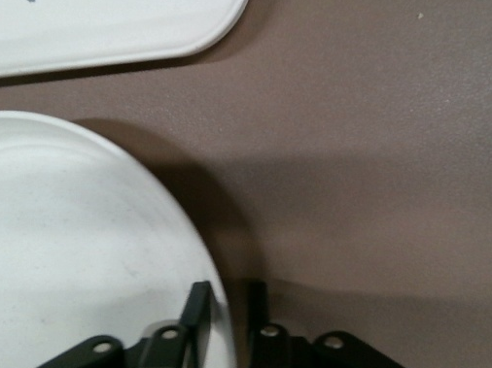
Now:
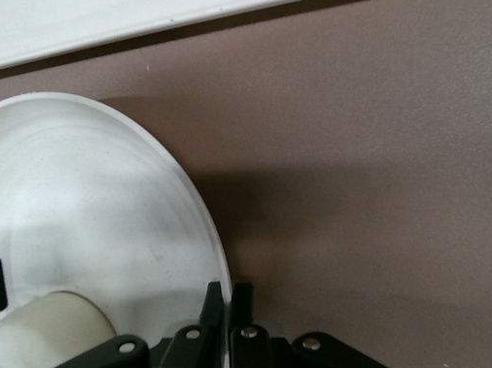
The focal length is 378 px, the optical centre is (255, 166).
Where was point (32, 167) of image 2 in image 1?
out of view
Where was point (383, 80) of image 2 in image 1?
[157, 140]
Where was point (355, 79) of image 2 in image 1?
[136, 137]
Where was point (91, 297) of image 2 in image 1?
out of view
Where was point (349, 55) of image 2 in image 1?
[132, 116]
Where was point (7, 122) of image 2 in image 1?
out of view
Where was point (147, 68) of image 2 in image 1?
out of view
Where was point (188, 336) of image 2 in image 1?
on the gripper
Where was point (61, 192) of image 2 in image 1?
out of view
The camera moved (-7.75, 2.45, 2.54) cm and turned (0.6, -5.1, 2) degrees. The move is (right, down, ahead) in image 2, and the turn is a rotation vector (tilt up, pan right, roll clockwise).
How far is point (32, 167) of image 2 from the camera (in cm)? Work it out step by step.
In image 1: out of view, so can't triangulate
Estimated depth ≈ 18.7 cm
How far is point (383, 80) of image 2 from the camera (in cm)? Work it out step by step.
In image 1: (157, 140)
Lens distortion: small
With the camera's turn undone = (157, 140) rotated by (-0.6, 5.1, -2) degrees = (191, 147)
Parallax in x = 191 − 383 = -192 px
Pixels from centre = 191 − 255 = -64 px
Depth = (focal length × move right − pixels from centre × move ahead) / parallax = (378 × (-7.75) − (-64) × 2.54) / (-192) = (-2929.5 − (-162.56)) / (-192) = -2766.94 / (-192) = 14.4 cm
